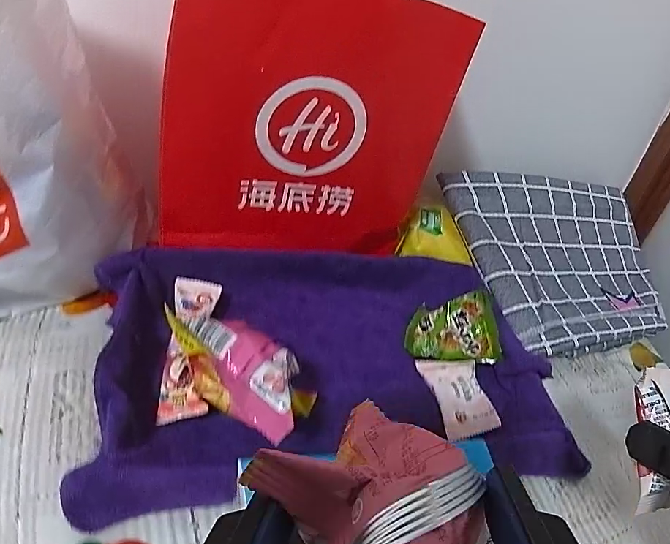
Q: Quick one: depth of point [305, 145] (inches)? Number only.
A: 13
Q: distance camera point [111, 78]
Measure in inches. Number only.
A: 15
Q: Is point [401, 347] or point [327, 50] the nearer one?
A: point [327, 50]
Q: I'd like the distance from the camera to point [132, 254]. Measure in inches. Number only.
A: 14
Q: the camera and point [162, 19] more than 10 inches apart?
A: yes
